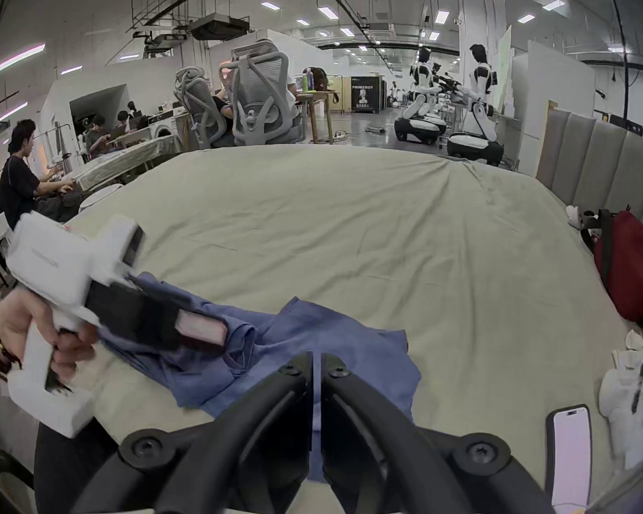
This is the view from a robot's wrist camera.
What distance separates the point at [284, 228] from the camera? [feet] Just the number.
1.4
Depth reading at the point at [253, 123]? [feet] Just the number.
4.4
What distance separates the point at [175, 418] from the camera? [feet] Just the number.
0.6
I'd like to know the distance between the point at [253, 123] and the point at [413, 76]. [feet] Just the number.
9.4
